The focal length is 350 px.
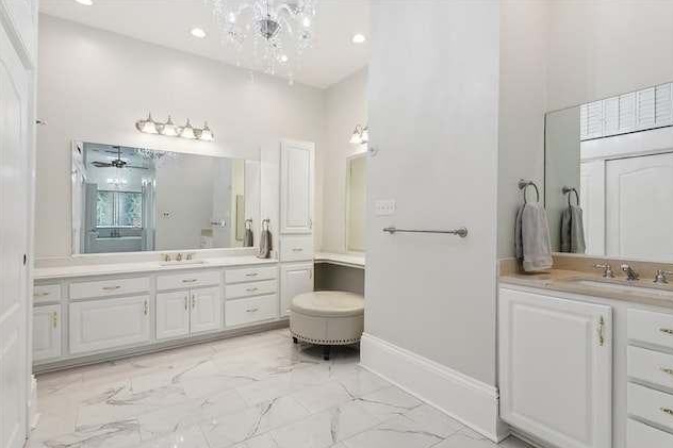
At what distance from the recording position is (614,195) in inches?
75.9

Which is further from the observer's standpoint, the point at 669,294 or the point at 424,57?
the point at 424,57

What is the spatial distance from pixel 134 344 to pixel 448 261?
267cm

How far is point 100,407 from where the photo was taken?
2.18 metres

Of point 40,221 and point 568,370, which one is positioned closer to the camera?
point 568,370

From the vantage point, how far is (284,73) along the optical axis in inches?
166

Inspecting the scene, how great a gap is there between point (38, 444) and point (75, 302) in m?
1.15

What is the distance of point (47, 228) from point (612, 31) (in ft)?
14.3

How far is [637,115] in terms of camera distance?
1.84 m

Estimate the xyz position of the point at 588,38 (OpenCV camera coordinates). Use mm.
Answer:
(1459, -1073, 1998)

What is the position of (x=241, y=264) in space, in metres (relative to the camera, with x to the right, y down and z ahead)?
(-0.96, 0.41, 3.49)

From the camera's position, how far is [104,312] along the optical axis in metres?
2.83

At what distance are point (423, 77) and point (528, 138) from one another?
0.79 m

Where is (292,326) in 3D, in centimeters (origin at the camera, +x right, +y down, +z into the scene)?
(-40, 94, 317)

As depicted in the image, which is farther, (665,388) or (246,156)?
(246,156)

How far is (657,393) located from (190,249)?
3.72m

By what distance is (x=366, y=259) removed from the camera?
2819 mm

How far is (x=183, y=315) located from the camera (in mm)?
3187

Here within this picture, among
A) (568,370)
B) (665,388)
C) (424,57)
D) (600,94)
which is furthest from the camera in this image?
(424,57)

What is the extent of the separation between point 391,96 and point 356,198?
66.6 inches

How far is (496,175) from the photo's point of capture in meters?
1.91

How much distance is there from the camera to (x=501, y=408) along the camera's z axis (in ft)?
6.10

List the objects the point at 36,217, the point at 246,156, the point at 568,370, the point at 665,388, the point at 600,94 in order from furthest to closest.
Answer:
the point at 246,156 → the point at 36,217 → the point at 600,94 → the point at 568,370 → the point at 665,388
